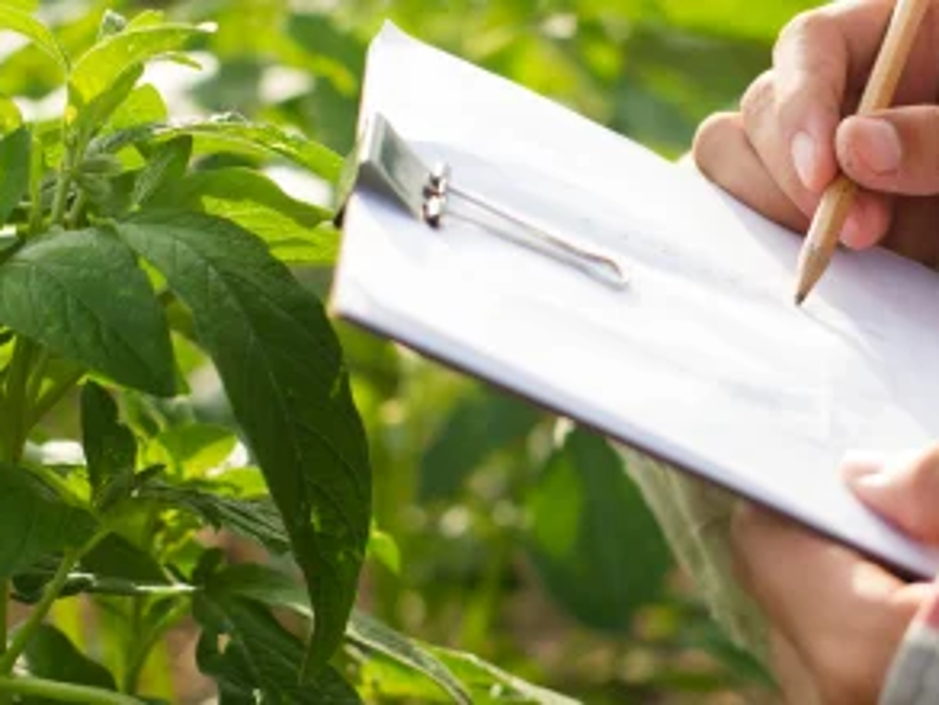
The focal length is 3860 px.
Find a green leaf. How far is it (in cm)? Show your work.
Pixel: (277, 395)
Endpoints: (200, 216), (338, 645)
Apparent size = sqrt((338 - 200)^2 + (645 - 216)^2) = 451 px
Physical size ≈ 12.7 cm
Distance = focal length * physical size / apparent size = 3860 * 12.7 / 451 = 108.7 cm
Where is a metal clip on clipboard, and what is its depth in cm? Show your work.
Pixel: (443, 193)
Endpoints: (357, 152), (629, 283)
Apparent size = sqrt((629 - 357)^2 + (283 - 152)^2) = 302 px
Physical size ≈ 8.7 cm
Distance = focal length * physical size / apparent size = 3860 * 8.7 / 302 = 111.2 cm
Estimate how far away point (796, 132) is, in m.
1.292
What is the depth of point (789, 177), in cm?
129.6
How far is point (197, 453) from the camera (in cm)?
126.2
